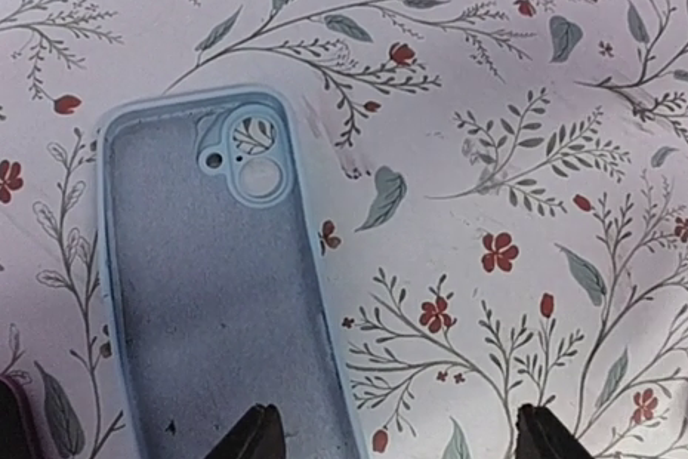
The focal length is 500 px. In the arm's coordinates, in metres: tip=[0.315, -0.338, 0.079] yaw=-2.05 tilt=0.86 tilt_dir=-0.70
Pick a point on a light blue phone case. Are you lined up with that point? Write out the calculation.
Light blue phone case: pixel (222, 330)
Going straight down, the gripper lands at: (351, 408)
Gap right in the image ≈ -0.043 m
Gap up in the image ≈ 0.024 m
Image right, in the arm's axes = (cos(yaw), sin(yaw)) = (cos(-2.05), sin(-2.05)) = (-0.461, -0.887)
Image up, in the arm's axes = (-sin(yaw), cos(yaw)) = (0.887, -0.461)
Move = gap right × image right + gap up × image up = -0.043 × (-0.461, -0.887) + 0.024 × (0.887, -0.461) = (0.041, 0.027) m
Goal = tip + move = (0.315, -0.338) + (0.041, 0.027) = (0.356, -0.311) m
Distance to move = √(0.041² + 0.027²) = 0.049 m
Lined up (within 0.02 m)? 0.049 ≥ 0.02, so no
